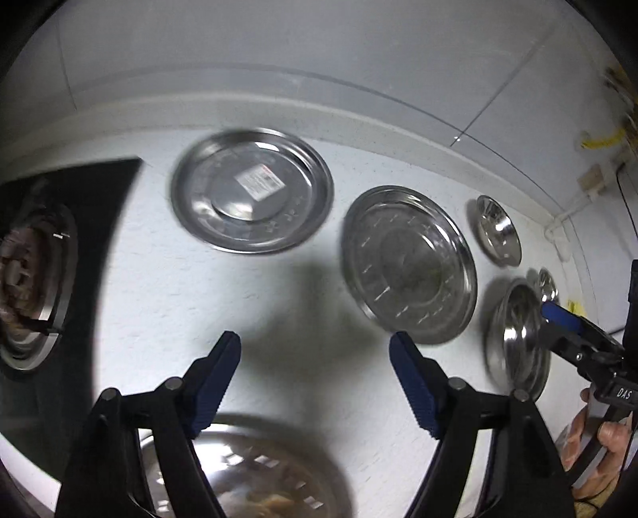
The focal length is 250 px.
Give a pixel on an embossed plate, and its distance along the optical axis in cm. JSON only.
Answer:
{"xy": [411, 265], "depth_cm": 25.5}

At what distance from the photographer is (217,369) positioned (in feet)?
0.26

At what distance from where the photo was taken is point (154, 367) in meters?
0.15

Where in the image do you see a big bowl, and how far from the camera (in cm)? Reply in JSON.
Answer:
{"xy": [518, 339], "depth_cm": 26.8}

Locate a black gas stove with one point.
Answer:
(36, 279)

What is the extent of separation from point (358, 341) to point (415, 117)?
0.935 ft

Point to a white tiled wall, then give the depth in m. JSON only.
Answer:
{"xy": [319, 60], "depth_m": 0.195}

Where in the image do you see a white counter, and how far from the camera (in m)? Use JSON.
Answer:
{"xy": [223, 287], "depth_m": 0.193}

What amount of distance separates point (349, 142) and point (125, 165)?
0.28m

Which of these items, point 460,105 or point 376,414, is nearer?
point 376,414

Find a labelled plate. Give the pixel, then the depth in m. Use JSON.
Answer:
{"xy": [252, 190], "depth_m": 0.235}

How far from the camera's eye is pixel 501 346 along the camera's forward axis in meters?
0.20

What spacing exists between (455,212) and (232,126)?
0.33 meters

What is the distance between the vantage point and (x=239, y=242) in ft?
0.69

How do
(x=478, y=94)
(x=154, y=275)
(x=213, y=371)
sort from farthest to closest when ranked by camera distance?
(x=478, y=94), (x=154, y=275), (x=213, y=371)

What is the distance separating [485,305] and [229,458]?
0.34m

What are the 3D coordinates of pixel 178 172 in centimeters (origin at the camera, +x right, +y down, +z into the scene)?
(-14.1, -9.6, 20.7)

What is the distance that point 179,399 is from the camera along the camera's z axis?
6.2cm

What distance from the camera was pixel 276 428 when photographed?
161mm

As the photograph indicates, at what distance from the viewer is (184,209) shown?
204mm

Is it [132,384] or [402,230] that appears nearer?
[132,384]

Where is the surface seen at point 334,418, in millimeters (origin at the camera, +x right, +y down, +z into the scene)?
(14, 125, 176)

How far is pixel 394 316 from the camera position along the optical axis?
22.5 centimetres
